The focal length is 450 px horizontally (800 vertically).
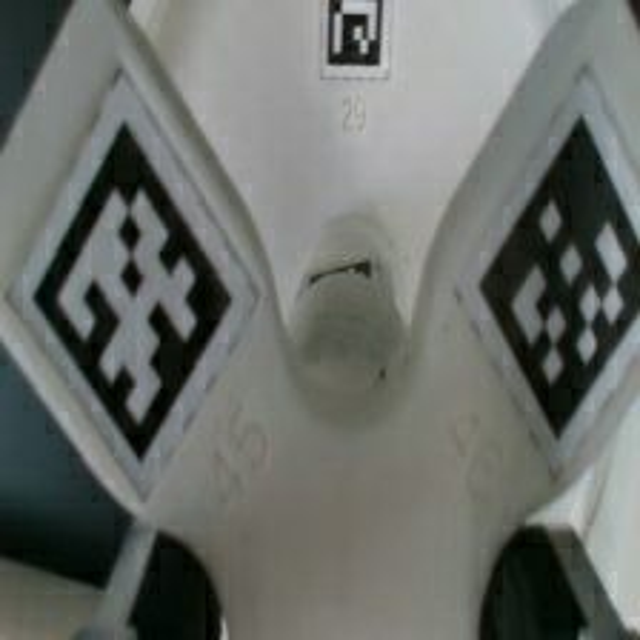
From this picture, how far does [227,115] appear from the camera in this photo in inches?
7.01

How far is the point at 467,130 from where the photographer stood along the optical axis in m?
0.169

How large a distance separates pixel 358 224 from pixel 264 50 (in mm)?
52

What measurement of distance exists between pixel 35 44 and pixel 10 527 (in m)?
0.134

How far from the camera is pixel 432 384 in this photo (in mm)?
66

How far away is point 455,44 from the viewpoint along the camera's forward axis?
165mm

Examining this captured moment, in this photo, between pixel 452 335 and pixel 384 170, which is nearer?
pixel 452 335

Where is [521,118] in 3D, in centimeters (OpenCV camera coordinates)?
(2.7, -1.5, 6.2)

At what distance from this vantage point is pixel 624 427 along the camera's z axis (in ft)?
0.546

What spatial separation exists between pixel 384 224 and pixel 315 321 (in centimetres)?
7.3

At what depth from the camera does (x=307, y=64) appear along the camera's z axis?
17.2 cm

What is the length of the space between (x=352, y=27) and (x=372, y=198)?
0.037 m

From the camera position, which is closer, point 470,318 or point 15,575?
point 470,318

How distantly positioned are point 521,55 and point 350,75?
0.202 ft

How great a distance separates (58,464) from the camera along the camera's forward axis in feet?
0.709

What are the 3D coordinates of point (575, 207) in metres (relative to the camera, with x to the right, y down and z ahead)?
(0.034, -0.008, 0.062)

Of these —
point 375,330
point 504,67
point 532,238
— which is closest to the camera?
point 532,238

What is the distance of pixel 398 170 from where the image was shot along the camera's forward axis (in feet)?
0.572

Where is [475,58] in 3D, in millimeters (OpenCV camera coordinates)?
(55, -52, 165)

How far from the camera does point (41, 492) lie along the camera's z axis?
0.721ft

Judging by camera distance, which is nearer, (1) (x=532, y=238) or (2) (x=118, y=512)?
(1) (x=532, y=238)

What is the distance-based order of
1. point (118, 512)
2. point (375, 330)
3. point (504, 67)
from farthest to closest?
point (118, 512) → point (504, 67) → point (375, 330)
